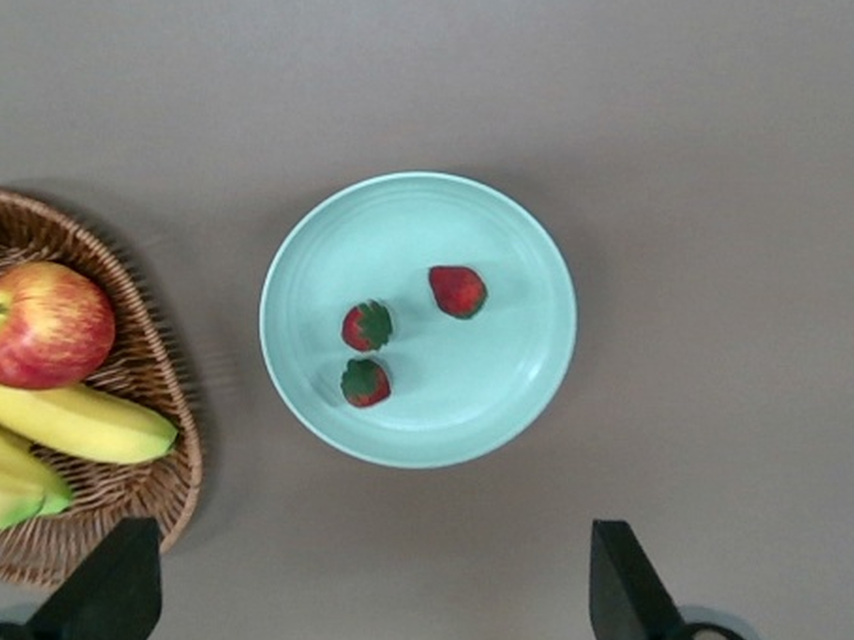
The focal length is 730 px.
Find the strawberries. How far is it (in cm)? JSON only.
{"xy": [365, 383], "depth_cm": 46.1}
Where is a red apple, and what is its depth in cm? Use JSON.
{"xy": [40, 324], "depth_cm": 39.9}
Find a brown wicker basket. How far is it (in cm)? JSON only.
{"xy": [100, 253], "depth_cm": 42.5}
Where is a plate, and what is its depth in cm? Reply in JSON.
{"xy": [380, 240], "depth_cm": 46.0}
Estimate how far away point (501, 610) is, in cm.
54.7
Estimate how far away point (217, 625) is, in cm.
54.4
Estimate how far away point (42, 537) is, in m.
0.50
